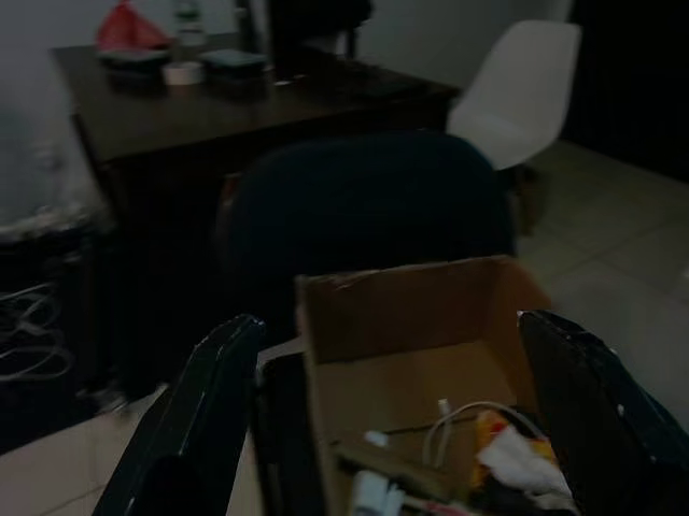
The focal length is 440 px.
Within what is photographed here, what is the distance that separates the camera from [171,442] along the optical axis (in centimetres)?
6.6

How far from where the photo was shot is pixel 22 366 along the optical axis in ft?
3.844

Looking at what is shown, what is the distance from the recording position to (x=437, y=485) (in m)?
0.508

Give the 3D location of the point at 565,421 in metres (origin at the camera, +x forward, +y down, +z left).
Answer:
(0.087, 0.033, -0.042)

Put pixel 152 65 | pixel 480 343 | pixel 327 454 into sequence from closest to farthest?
pixel 327 454 → pixel 480 343 → pixel 152 65

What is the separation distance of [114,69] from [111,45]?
225 mm

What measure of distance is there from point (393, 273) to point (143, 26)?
108.3 centimetres

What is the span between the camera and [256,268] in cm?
56.4

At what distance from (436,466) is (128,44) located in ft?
4.117

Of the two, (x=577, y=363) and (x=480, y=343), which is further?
(x=480, y=343)

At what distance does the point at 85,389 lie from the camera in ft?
3.282

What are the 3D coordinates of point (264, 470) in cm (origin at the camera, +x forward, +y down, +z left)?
(57.0, 27.7, 11.2)

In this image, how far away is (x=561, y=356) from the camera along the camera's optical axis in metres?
0.091

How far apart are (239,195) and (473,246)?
12.97 inches

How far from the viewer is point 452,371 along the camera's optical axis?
2.168 feet

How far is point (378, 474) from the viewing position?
1.707ft

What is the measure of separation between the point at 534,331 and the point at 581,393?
2.3cm

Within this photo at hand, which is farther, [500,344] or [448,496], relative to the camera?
[500,344]

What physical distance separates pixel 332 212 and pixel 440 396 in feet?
0.990

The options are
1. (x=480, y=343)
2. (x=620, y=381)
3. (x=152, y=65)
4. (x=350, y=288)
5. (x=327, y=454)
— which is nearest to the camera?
(x=620, y=381)

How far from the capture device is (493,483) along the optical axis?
485 mm

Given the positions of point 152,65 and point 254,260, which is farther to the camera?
point 152,65

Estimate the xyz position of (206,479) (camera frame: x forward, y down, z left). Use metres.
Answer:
(0.072, 0.037, 0.024)
